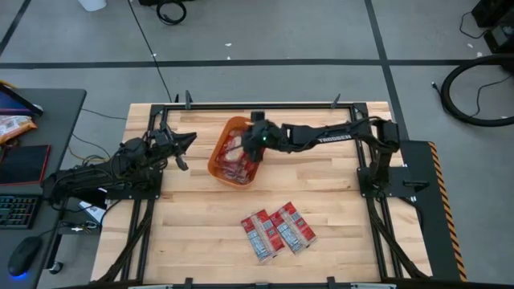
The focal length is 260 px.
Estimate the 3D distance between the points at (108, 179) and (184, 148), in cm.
28.9
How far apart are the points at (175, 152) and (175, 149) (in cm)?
1.7
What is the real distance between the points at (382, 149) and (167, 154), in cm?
65.3
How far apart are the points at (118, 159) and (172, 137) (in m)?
0.180
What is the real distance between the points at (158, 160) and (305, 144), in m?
0.475
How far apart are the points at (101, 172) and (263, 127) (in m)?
0.532
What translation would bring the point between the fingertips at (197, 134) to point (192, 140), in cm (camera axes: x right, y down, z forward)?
-1.4, 1.9, -1.1
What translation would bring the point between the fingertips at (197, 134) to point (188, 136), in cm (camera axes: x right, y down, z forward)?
-2.8, 0.6, -0.7
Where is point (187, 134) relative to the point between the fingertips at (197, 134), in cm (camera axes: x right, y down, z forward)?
-3.0, 0.0, -1.0
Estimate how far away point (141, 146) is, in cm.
76.3
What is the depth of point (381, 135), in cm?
70.5
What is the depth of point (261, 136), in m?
0.752
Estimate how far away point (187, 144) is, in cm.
87.0
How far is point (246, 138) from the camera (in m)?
0.824
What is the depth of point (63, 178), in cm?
78.1
